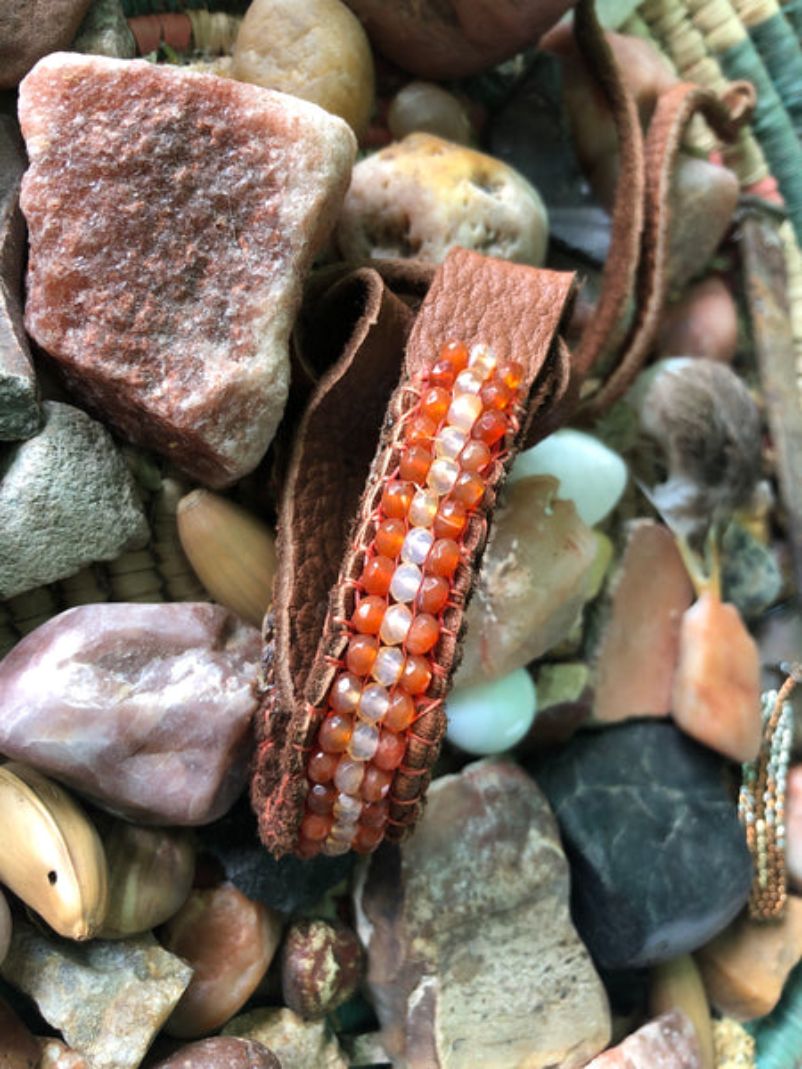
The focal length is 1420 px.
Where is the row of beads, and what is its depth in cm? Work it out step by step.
Position in the image: (405, 595)
Edge pixels: (327, 852), (480, 346)
Size in the image = √((480 - 327)² + (852 - 346)²) = 529 px
Actual size ≈ 5.6 cm
Distance = focal length · actual size / size in the image = 1420 · 5.6 / 529 = 15.0 cm
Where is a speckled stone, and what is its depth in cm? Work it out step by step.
Position in the image: (173, 246)
Edge pixels: (145, 61), (205, 481)
Size in the image = √((205 - 145)² + (481 - 61)²) = 424 px
Actual size ≈ 4.7 cm
Distance = focal length · actual size / size in the image = 1420 · 4.7 / 424 = 15.7 cm
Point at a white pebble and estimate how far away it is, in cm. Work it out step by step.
Position in the image: (576, 471)
Edge pixels: (526, 449), (622, 492)
Size in the image = √((622 - 526)² + (492 - 449)²) = 105 px
Actual size ≈ 1.4 cm
Distance = focal length · actual size / size in the image = 1420 · 1.4 / 105 = 18.9 cm
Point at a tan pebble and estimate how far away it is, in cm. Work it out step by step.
Position in the image: (439, 205)
Edge pixels: (346, 198), (544, 212)
Size in the image = √((544 - 346)² + (212 - 198)²) = 198 px
Actual size ≈ 2.5 cm
Distance = focal length · actual size / size in the image = 1420 · 2.5 / 198 = 17.9 cm
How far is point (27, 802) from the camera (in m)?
0.153
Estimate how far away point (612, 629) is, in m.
0.193
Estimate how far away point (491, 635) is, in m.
0.176
